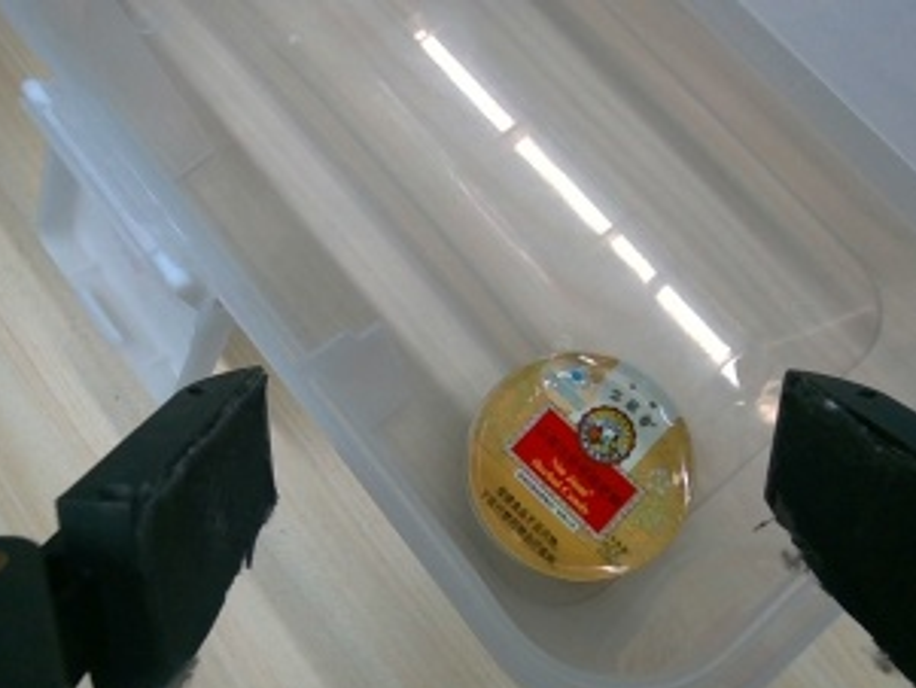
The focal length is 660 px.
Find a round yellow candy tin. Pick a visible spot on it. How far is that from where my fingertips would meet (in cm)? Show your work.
Where the fingertips would meet: at (513, 403), depth ~ 11.2 cm
Round yellow candy tin: at (582, 439), depth ~ 20.1 cm
Ahead = object depth - fingertip depth = 20.1 - 11.2 = 8.9 cm
Right of the fingertips ~ 2.8 cm
Down from the fingertips ~ 1.6 cm
Distance = sqrt(ahead**2 + right**2 + down**2) = sqrt(8.9**2 + 2.8**2 + 1.6**2) = 9.5 cm
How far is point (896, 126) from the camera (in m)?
0.258
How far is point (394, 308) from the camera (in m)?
0.238
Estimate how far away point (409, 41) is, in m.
0.263
